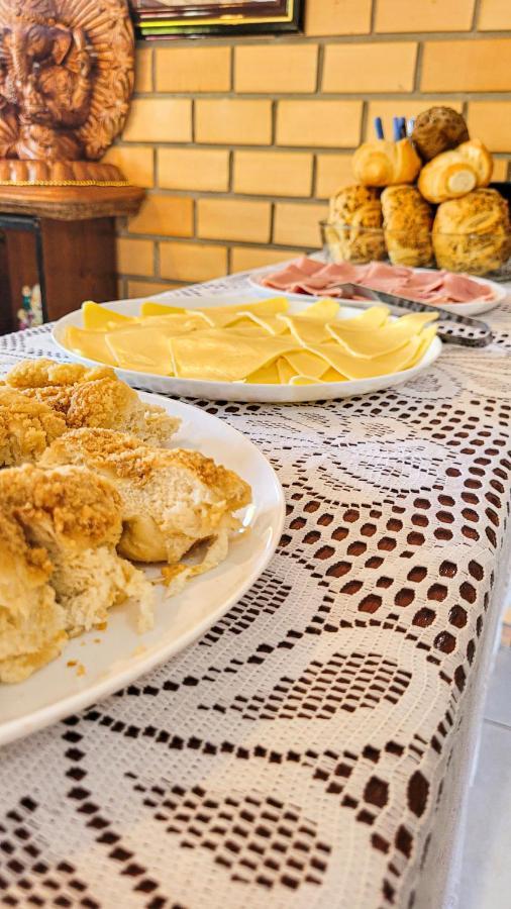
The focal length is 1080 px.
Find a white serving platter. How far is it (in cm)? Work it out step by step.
Position in the image: (239, 388)
Edges: (55, 339), (427, 367)
Size in the image = sqrt((427 - 55)^2 + (367 - 339)^2) = 373 px
Real size ≈ 28.0 cm
Distance = focal length * real size / size in the image = 1080 * 28.0 / 373 = 81.1 cm
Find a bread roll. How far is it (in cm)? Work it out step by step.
Position in the image: (407, 226)
Edges: (399, 186), (415, 267)
Size in the image = sqrt((415 - 399)^2 + (267 - 186)^2) = 83 px
Real size ≈ 9.9 cm
Distance = focal length * real size / size in the image = 1080 * 9.9 / 83 = 128.8 cm
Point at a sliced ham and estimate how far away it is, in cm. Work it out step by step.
Position in the image: (376, 280)
Edges: (265, 276), (491, 290)
Size in the image = sqrt((491 - 265)^2 + (290 - 276)^2) = 226 px
Real size ≈ 24.6 cm
Distance = focal length * real size / size in the image = 1080 * 24.6 / 226 = 117.6 cm
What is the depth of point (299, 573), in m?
0.63
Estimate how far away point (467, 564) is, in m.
0.64
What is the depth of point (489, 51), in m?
1.54
